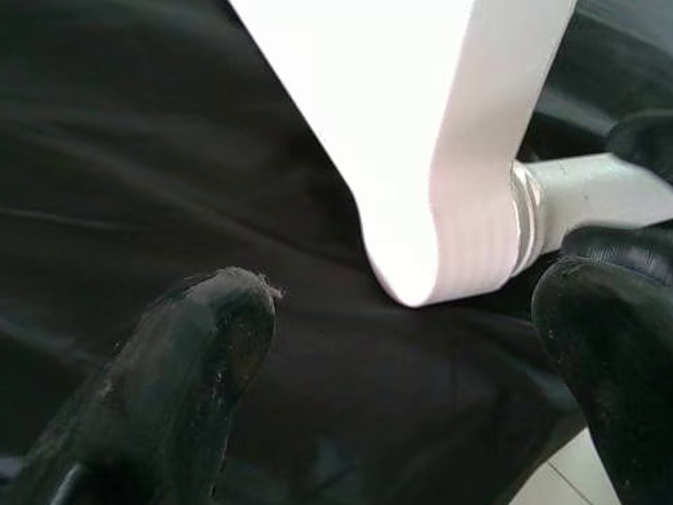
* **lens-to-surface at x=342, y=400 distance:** 19.4 cm
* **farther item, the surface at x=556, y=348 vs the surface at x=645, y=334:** the surface at x=556, y=348
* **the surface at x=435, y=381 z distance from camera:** 20.4 cm
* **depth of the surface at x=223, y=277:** 9.2 cm
